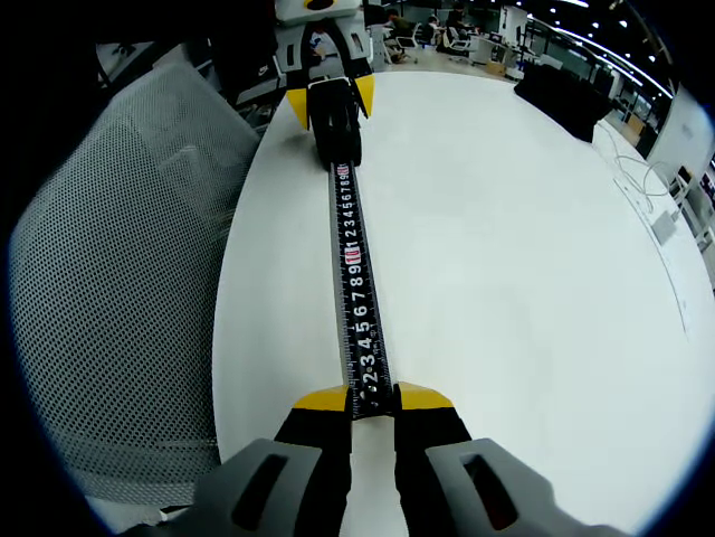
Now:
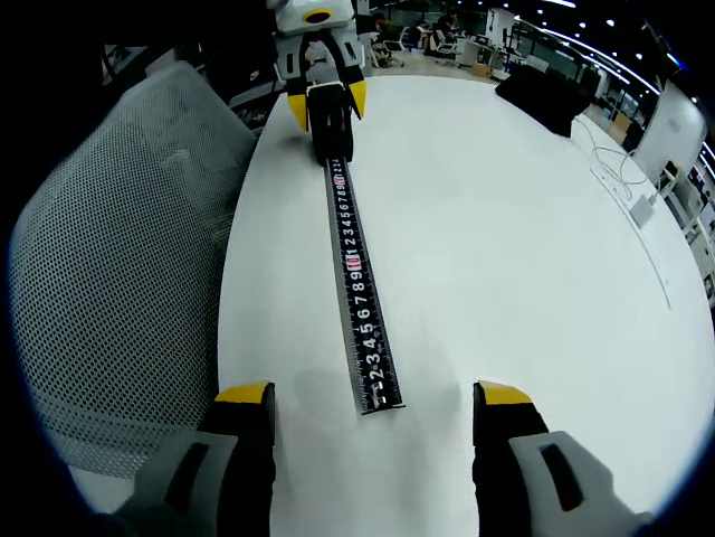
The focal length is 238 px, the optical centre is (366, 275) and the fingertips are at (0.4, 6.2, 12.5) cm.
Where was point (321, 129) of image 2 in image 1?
[322, 128]
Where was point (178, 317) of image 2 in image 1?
[173, 323]
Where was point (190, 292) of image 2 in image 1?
[187, 297]
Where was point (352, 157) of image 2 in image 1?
[360, 159]
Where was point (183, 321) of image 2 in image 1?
[179, 328]
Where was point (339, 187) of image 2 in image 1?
[342, 177]
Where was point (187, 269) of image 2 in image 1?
[184, 272]
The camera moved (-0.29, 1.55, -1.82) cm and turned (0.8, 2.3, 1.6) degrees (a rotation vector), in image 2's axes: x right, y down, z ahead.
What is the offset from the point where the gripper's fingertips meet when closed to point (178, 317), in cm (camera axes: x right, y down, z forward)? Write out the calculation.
In image 1: (173, 323)
Lens distortion: too large to triangulate
Depth by eye ≈ 15.2 cm
Right of the camera ≈ -15.9 cm
Down from the camera ≈ 3.5 cm
From the fingertips = (right, down, depth) - fingertips = (-15.9, 3.5, 15.2) - (0.4, 6.2, 12.5) = (-16.3, -2.7, 2.7) cm
Between the fingers? no
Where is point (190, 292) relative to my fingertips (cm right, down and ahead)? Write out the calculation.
In image 1: (187, 297)
Lens distortion: too large to triangulate
Depth by eye ≈ 17.1 cm
Right of the camera ≈ -15.8 cm
Down from the camera ≈ 1.5 cm
From the fingertips = (right, down, depth) - fingertips = (-15.8, 1.5, 17.1) - (0.4, 6.2, 12.5) = (-16.2, -4.7, 4.6) cm
Between the fingers? no
